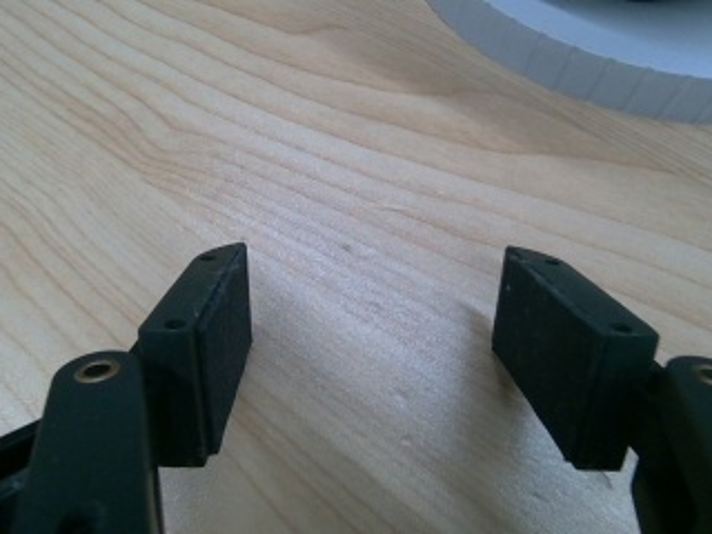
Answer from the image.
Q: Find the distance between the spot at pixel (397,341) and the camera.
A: 10.8 centimeters or so.
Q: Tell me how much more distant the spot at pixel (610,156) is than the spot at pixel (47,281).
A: Around 2.7 centimeters, I think.
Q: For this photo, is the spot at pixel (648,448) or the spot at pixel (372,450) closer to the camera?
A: The spot at pixel (648,448) is in front.
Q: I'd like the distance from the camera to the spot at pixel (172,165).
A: I'd say 12.9 centimeters.
